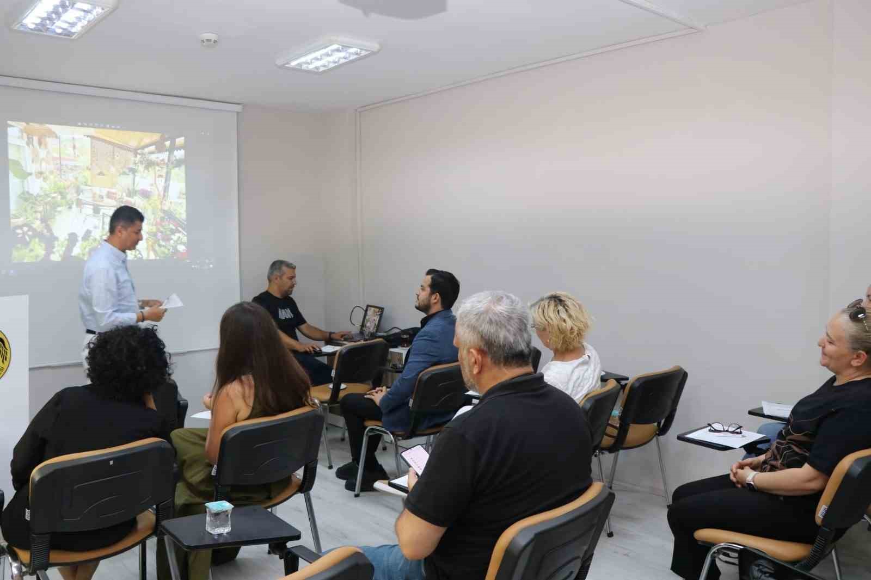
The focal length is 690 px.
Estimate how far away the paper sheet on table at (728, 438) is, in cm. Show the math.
Edges: (685, 433), (760, 440)
Real size ~ 31.0 cm
Size in pixels = sqrt((760 - 685)**2 + (440 - 433)**2) = 75 px
Depth = focal length * real size / size in pixels = 690 * 31.0 / 75 = 285.2 cm
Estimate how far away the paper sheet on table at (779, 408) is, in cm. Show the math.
Edges: (761, 406), (791, 411)
Real size ~ 13.9 cm
Size in pixels = sqrt((791 - 761)**2 + (411 - 406)**2) = 30 px
Depth = focal length * real size / size in pixels = 690 * 13.9 / 30 = 319.7 cm
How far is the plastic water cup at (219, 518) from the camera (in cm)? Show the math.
Edges: (218, 500), (218, 535)
Real size ~ 9.8 cm
Size in pixels = 535 - 500 = 35 px
Depth = focal length * real size / size in pixels = 690 * 9.8 / 35 = 193.2 cm
